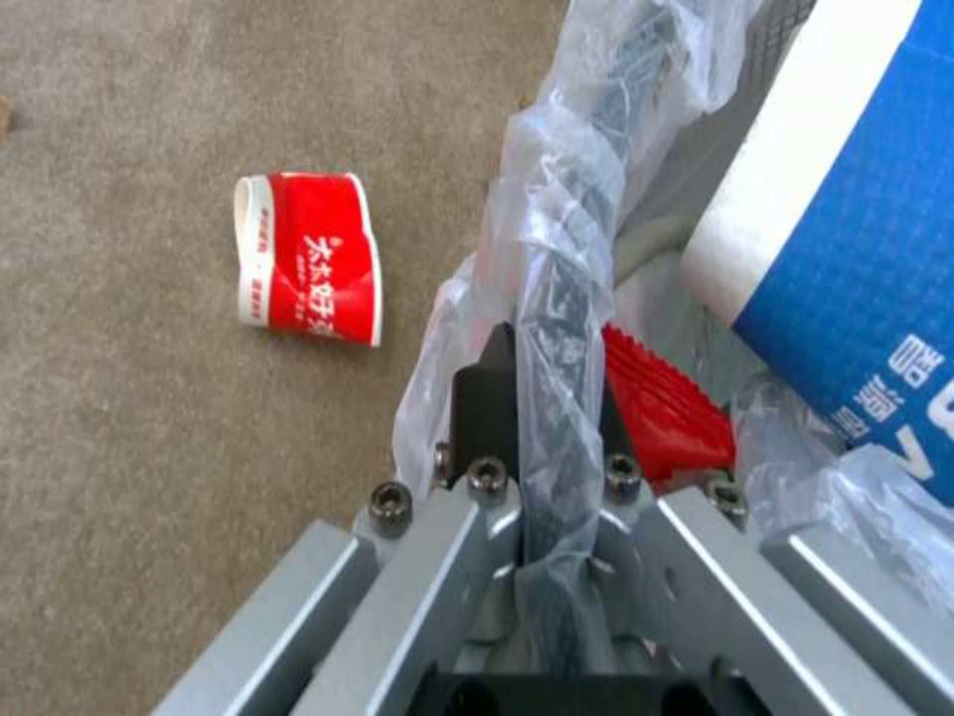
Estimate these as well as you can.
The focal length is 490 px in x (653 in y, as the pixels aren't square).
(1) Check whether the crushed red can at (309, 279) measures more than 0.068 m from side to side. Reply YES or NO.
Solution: YES
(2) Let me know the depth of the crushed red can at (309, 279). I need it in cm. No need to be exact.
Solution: 36
